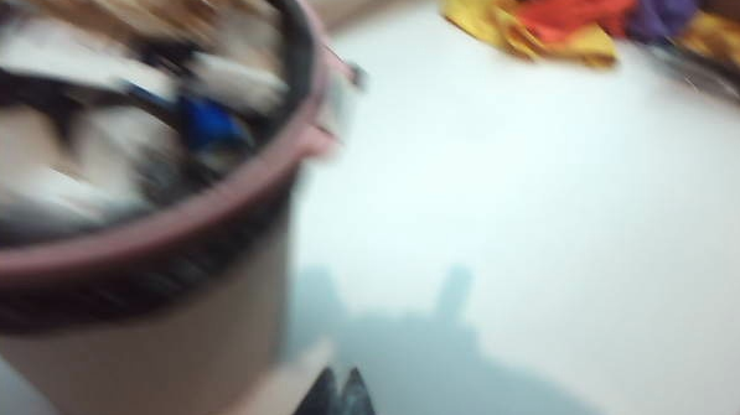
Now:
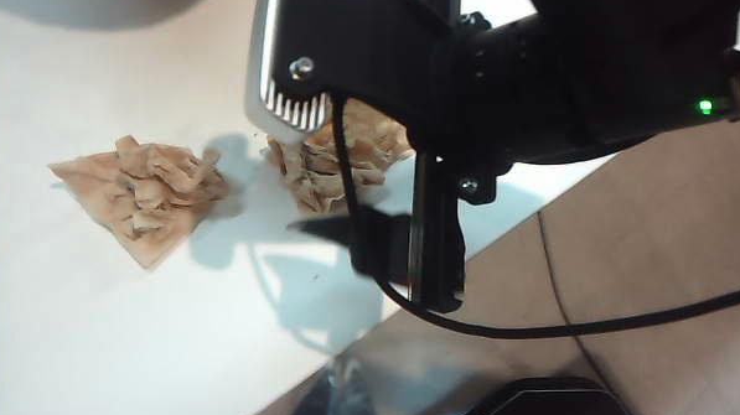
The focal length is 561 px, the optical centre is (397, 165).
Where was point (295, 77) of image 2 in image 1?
moved
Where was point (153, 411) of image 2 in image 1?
out of view
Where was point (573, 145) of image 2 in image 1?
moved
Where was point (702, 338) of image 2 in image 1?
out of view
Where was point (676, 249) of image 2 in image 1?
out of view
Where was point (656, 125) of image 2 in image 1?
moved
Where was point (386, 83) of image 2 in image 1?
moved
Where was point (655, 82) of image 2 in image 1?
moved
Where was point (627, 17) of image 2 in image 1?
moved
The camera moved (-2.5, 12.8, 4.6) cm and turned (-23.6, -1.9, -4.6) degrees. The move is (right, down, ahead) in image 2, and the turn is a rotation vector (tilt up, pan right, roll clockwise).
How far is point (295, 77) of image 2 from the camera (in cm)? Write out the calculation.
In image 1: it moved, so can't triangulate
Estimated depth: about 18.1 cm
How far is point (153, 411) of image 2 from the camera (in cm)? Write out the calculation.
In image 1: out of view, so can't triangulate
Estimated depth: about 30.4 cm
